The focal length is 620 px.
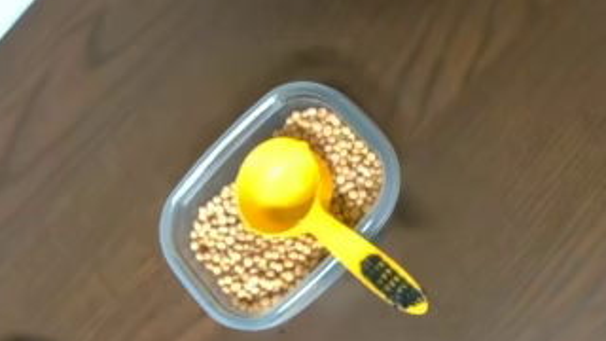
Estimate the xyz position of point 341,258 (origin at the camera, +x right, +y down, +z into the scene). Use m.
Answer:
(0.025, 0.054, 0.376)

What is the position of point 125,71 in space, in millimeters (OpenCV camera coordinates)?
(-148, -84, 550)

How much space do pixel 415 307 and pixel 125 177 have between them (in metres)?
0.287

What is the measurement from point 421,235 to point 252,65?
7.65 inches

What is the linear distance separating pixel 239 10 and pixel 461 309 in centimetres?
29.8

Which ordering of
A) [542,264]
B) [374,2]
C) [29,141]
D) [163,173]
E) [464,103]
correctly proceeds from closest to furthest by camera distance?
[542,264], [464,103], [374,2], [163,173], [29,141]

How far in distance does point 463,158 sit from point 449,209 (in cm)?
3.8

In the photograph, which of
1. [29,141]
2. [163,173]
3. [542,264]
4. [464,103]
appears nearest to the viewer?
[542,264]

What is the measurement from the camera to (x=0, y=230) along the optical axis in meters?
0.564

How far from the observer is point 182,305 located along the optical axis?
0.489 metres

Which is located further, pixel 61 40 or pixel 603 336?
pixel 61 40

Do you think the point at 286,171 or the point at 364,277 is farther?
the point at 286,171

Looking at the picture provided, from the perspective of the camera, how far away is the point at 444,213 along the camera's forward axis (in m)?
0.430

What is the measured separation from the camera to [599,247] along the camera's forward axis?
38.9 cm

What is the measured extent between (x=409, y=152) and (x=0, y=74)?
15.31 inches

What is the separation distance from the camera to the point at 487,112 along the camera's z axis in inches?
16.99

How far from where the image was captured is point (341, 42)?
48.2 centimetres

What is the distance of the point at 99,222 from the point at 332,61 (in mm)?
235

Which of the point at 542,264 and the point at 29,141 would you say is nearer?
the point at 542,264

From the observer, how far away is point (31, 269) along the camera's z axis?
54.5 cm

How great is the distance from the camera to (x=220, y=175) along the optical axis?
17.03 inches

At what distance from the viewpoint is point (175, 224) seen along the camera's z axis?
42.7 cm

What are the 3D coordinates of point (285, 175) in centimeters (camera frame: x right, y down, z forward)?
(-1.0, 0.4, 41.9)
